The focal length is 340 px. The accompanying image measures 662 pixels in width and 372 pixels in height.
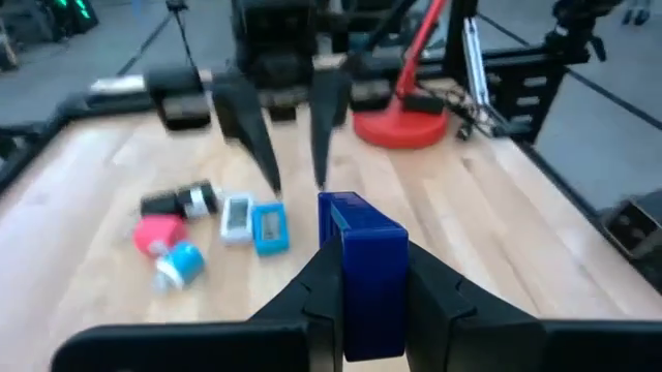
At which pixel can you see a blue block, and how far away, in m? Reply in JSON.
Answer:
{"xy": [362, 270], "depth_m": 0.081}

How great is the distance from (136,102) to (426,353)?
0.680 meters

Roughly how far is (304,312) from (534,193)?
421mm

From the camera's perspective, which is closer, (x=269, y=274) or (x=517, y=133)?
(x=269, y=274)

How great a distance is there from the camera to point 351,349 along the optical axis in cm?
8.3

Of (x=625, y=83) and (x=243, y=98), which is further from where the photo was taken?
(x=625, y=83)

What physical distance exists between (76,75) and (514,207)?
3.644 metres

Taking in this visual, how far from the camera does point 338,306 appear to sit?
0.217ft

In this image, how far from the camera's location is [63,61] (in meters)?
3.161

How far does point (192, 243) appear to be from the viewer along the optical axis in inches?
14.66

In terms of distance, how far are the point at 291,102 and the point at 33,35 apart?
4762mm

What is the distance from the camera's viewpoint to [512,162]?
44.7 centimetres

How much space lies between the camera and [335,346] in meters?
0.063

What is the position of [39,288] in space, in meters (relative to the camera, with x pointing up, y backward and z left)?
(-0.101, -0.337, 0.299)

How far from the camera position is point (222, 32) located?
3.326m

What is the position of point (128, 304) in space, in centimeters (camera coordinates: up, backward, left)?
(-11.0, -31.9, 19.7)

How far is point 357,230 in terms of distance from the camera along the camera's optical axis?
8.2 cm

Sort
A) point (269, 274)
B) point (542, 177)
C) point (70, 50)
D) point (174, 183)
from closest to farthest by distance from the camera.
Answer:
point (269, 274) → point (542, 177) → point (174, 183) → point (70, 50)
